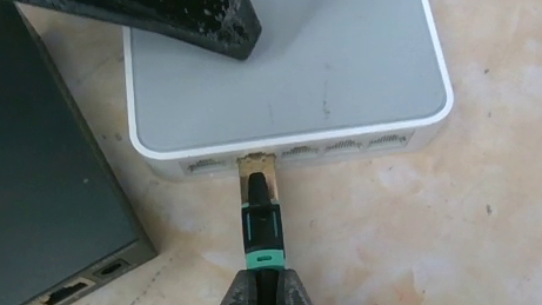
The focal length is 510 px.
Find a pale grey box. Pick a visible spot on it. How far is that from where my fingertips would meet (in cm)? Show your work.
Where the fingertips would meet: pixel (272, 282), depth ≈ 14.9 cm
Pale grey box: pixel (305, 44), depth ≈ 16.6 cm
Ahead = object depth − fingertip depth = 16.6 − 14.9 = 1.7 cm
Right of the fingertips ≈ 1.0 cm
Down from the fingertips ≈ -7.5 cm
Total distance = √(ahead² + right² + down²) = √(1.7² + 1.0² + (-7.5)²) = 7.8 cm
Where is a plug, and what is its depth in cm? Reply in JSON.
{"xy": [262, 226], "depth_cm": 14.9}
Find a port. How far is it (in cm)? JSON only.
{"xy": [300, 151], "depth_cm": 16.6}
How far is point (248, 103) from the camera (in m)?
0.16
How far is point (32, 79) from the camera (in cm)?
15.9
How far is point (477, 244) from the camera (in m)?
0.17
